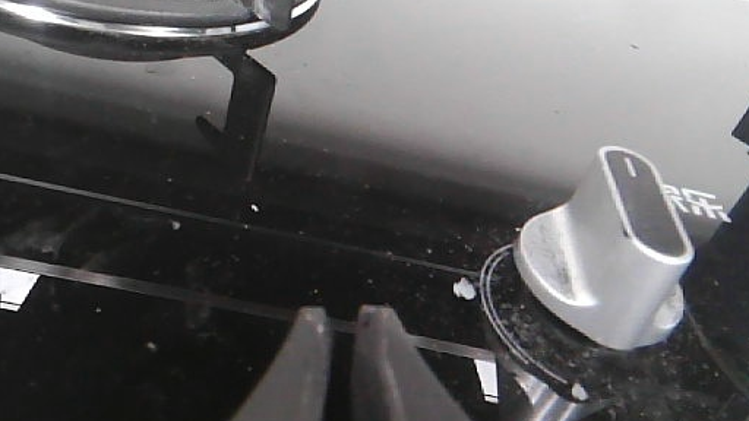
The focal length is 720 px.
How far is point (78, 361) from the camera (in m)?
0.14
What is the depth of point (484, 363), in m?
0.17
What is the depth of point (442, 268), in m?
0.19
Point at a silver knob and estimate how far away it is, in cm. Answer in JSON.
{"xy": [604, 258], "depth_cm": 16.6}
